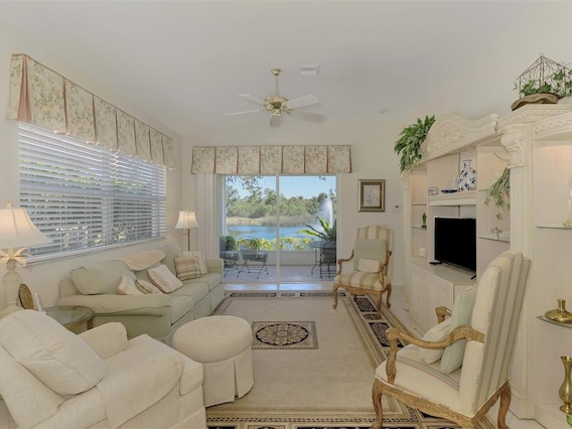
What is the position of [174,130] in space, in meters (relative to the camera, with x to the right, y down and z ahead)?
(-2.06, -1.56, 6.03)

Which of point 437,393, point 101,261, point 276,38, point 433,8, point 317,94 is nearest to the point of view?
point 437,393

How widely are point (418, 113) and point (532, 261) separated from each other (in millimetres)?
3687

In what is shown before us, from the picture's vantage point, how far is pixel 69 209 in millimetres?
3417

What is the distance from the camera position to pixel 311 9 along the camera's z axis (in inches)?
102

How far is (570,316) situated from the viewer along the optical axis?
1.91 m

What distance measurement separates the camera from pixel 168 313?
3.07m

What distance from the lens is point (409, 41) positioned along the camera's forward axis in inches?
121

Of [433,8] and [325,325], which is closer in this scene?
[433,8]

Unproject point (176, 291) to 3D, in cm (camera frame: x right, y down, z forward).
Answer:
(-133, 95, 397)

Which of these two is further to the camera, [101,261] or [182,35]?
[101,261]

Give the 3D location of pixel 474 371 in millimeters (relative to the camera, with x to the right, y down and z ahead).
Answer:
(980, 811, 1621)

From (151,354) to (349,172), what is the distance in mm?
4690

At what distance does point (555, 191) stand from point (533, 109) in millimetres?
570

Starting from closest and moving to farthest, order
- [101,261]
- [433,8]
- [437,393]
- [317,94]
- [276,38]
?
[437,393]
[433,8]
[276,38]
[101,261]
[317,94]

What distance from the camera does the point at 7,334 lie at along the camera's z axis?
160 centimetres

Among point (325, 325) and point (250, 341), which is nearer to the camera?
point (250, 341)

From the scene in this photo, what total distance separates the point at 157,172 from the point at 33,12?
3.03 metres

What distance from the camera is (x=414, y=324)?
3.86 m

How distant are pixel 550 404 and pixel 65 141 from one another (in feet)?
15.3

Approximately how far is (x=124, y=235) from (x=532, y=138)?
4.59 metres

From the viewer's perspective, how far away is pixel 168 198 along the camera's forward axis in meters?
5.74

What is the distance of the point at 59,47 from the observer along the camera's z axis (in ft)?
10.1
